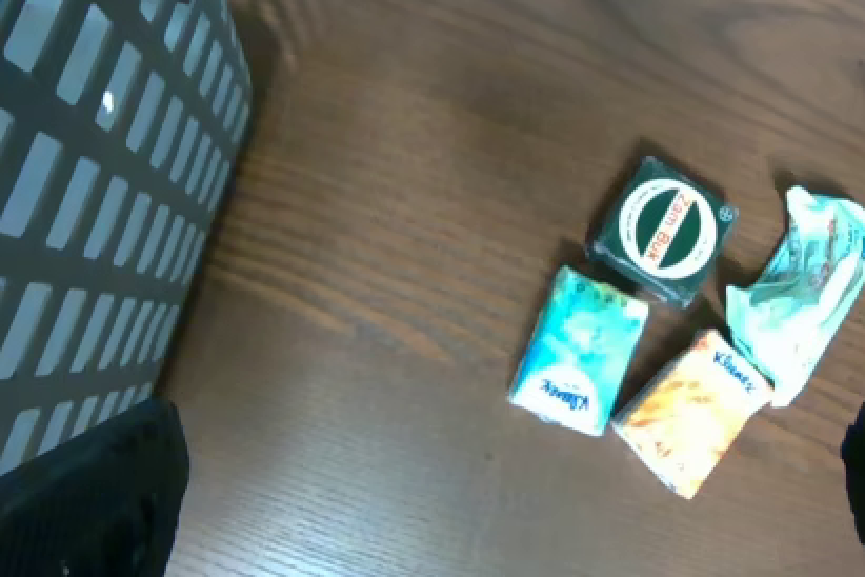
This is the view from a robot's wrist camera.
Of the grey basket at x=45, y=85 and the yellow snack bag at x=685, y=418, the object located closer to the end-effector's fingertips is the grey basket.
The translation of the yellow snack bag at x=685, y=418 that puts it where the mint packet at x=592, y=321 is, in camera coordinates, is 4.7 cm to the left, 4.9 cm up and 0.6 cm forward.
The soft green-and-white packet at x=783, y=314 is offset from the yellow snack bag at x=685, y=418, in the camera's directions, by 5.5 cm to the right, 5.1 cm up and 1.1 cm forward.
